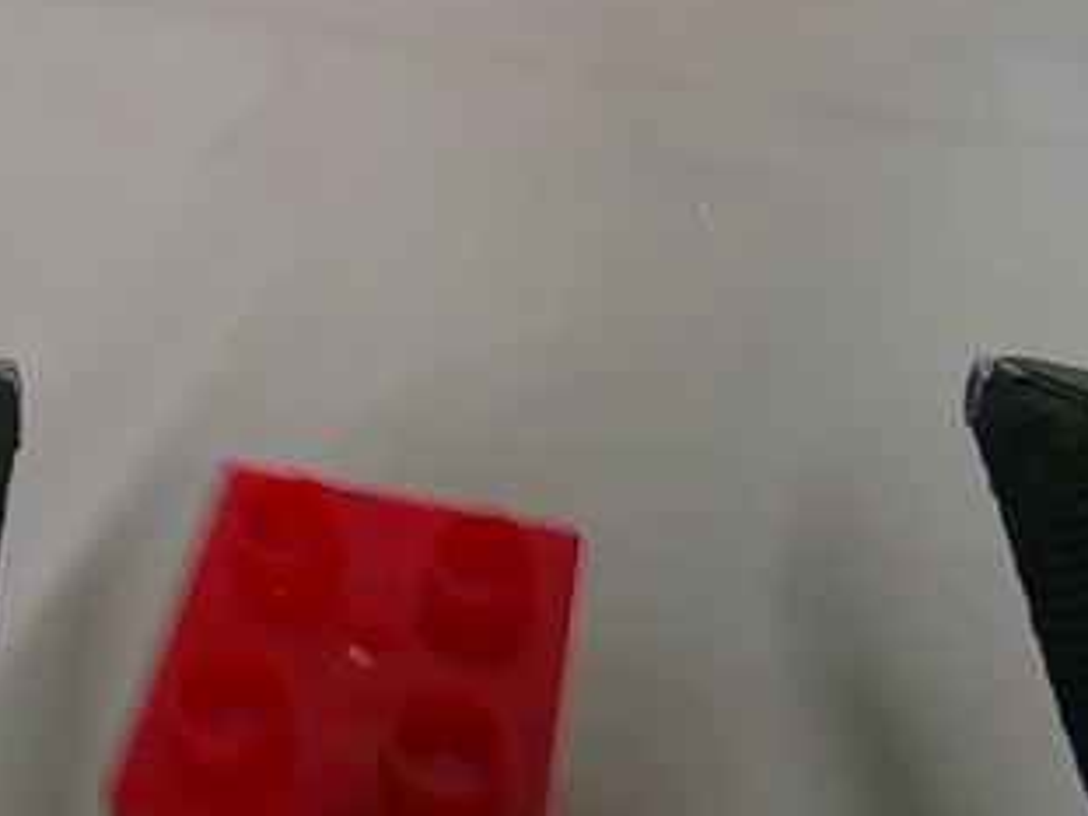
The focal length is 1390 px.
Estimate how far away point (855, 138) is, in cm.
19.8
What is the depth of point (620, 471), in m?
0.15
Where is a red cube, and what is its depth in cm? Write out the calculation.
Position in the image: (348, 758)
Edge pixels: (143, 704), (543, 804)
Size in the image = sqrt((543 - 143)**2 + (804 - 704)**2) = 412 px
Physical size ~ 3.0 cm
Depth = focal length * physical size / size in the image = 1390 * 3.0 / 412 = 10.1 cm
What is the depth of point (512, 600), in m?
0.10
